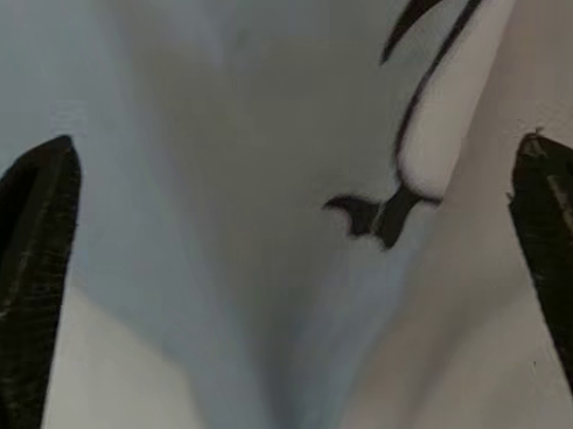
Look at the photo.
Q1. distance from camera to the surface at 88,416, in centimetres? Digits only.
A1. 25.9

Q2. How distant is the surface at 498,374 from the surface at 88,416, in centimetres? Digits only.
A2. 13.9

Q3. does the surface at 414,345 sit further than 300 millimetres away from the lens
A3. nope

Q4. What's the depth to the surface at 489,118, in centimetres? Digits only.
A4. 23.4

